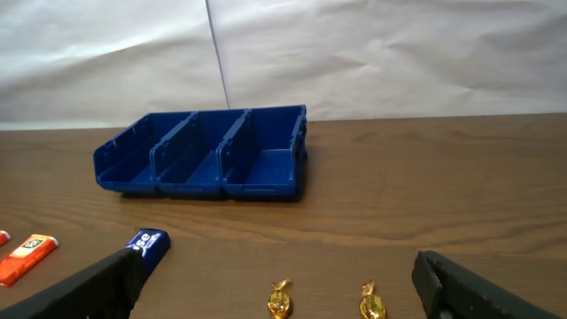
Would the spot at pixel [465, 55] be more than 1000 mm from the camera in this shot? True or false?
false

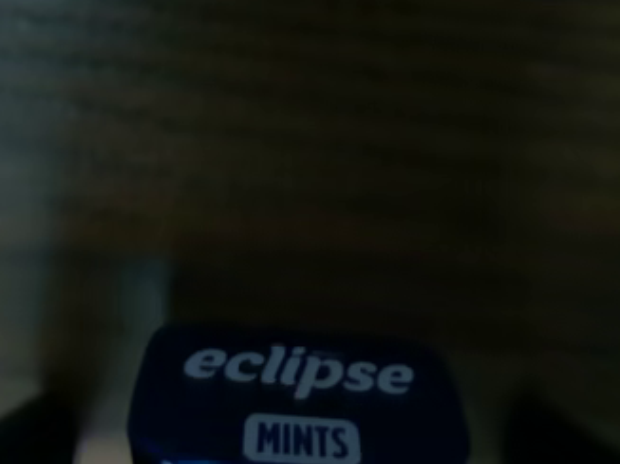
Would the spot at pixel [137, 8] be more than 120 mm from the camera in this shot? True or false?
false

